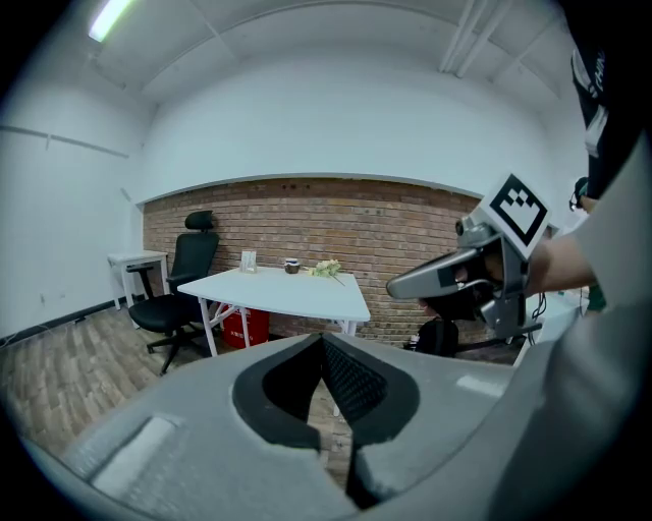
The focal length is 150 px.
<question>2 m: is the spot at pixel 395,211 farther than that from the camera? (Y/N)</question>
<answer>N.</answer>
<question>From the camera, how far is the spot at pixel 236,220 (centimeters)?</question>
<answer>121.0 cm.</answer>
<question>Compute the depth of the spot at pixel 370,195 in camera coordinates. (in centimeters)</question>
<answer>106.8 cm.</answer>
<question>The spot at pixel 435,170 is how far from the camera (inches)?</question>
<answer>34.1 in.</answer>
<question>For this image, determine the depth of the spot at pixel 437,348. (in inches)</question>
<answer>34.4 in.</answer>
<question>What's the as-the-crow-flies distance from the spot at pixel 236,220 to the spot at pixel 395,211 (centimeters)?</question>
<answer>129.8 cm.</answer>
